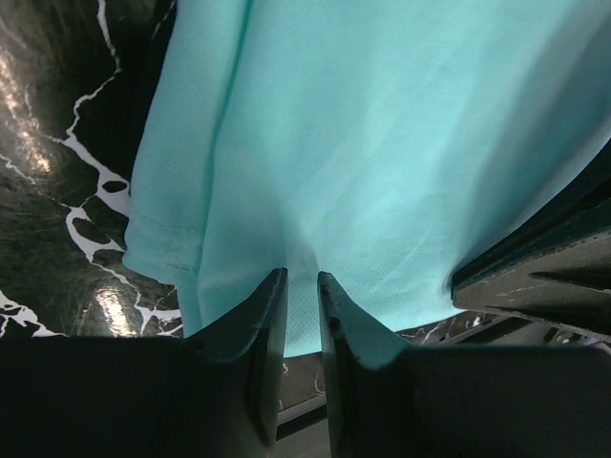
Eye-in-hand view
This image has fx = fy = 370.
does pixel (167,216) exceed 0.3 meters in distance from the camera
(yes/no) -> no
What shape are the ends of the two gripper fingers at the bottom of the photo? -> Narrow and pointed
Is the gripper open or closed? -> Slightly open
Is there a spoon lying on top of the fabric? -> No
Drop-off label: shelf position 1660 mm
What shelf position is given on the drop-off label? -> 1660 mm
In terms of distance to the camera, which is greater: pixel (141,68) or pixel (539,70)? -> pixel (539,70)
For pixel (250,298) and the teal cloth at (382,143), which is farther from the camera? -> the teal cloth at (382,143)
